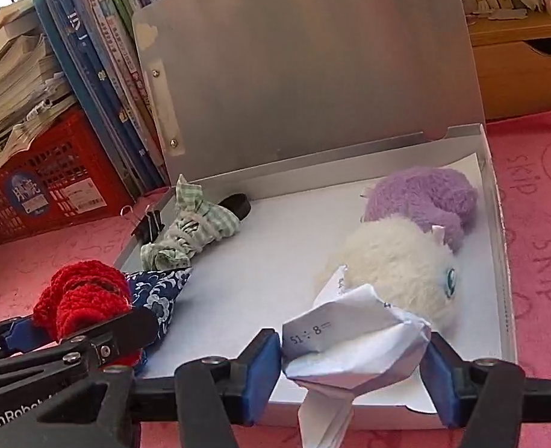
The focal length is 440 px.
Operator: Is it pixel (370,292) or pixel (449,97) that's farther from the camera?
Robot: pixel (449,97)
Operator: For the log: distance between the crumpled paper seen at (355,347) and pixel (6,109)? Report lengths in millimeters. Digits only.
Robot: 538
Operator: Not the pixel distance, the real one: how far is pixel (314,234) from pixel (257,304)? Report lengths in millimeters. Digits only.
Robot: 71
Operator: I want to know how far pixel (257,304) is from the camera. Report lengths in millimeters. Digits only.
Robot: 303
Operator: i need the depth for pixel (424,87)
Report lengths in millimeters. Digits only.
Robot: 327
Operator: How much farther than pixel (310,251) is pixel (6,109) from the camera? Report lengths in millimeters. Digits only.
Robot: 155
